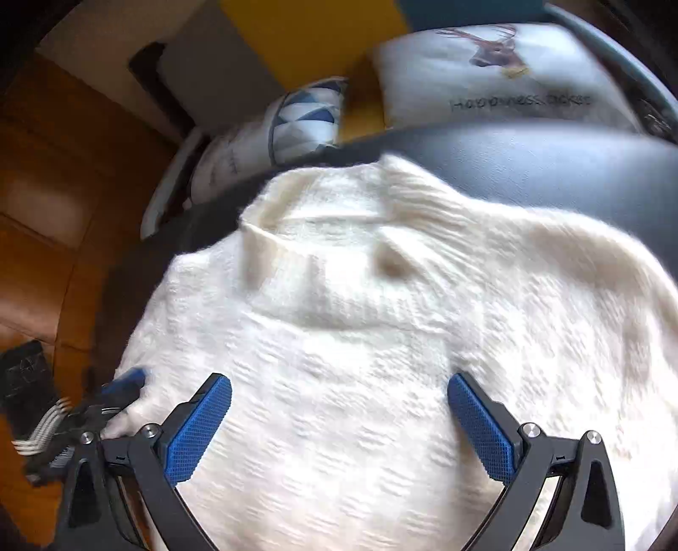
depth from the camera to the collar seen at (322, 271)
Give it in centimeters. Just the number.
16.7

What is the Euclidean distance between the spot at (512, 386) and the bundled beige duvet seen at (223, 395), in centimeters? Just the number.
not in view

